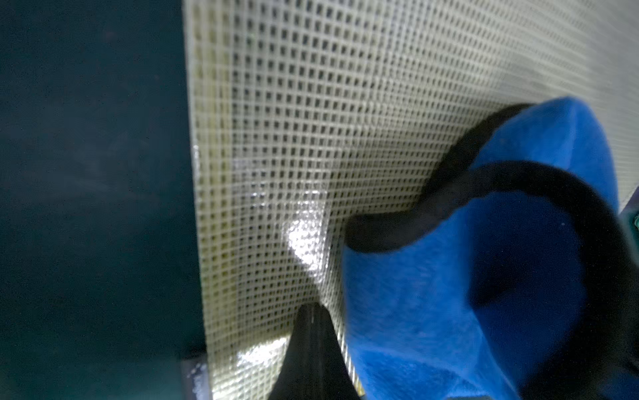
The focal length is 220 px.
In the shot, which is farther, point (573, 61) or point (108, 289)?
point (573, 61)

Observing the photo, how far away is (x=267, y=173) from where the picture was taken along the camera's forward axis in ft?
0.215

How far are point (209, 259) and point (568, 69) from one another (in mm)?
166

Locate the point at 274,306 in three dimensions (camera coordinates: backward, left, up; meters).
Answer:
(-0.084, 0.016, -0.039)

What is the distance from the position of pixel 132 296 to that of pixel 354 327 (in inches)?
2.89

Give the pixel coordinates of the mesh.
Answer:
(294, 138)

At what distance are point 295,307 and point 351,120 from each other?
6.9 centimetres

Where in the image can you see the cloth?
(449, 294)

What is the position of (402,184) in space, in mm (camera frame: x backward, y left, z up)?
(-88, -33, 4)

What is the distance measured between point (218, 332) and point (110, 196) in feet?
0.172

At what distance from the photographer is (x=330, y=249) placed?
85 mm

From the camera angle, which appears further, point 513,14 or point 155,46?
point 513,14

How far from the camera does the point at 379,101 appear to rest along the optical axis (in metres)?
0.071

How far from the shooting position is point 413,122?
0.079m

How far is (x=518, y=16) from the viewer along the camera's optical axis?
7.9 cm

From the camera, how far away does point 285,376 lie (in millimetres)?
61

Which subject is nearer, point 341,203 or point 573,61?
point 341,203

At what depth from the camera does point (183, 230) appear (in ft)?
0.204

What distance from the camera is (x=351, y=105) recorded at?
6.9cm
